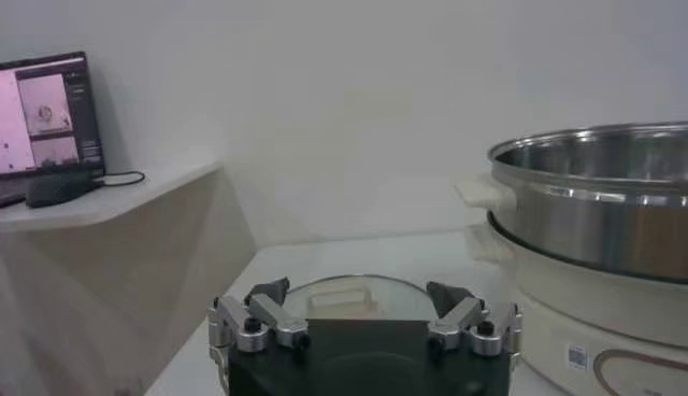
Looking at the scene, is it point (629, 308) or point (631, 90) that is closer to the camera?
point (629, 308)

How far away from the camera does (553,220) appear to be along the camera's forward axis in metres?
0.307

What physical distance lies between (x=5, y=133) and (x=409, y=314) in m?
0.965

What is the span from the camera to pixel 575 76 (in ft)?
2.096

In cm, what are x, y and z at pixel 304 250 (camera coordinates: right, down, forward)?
(-8.8, 10.9, 76.1)

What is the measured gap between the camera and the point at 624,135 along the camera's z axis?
452 millimetres

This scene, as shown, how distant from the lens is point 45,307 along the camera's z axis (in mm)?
971

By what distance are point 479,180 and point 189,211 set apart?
68.7 centimetres

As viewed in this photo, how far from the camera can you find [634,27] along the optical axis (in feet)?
1.963

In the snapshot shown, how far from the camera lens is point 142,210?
2.801 ft

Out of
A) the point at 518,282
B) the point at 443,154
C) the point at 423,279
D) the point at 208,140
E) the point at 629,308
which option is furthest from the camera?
the point at 208,140

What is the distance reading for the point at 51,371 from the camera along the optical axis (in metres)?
0.994

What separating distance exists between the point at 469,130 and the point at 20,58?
993mm

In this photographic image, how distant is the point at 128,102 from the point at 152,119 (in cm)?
6.4

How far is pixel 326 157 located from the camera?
29.77 inches

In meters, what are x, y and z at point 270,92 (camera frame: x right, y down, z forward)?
(-0.156, -0.222, 0.731)

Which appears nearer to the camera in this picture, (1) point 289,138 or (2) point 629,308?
(2) point 629,308

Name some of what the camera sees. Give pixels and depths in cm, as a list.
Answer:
- steamer [602, 203]: 27.1 cm
- cover [344, 299]: 46.1 cm
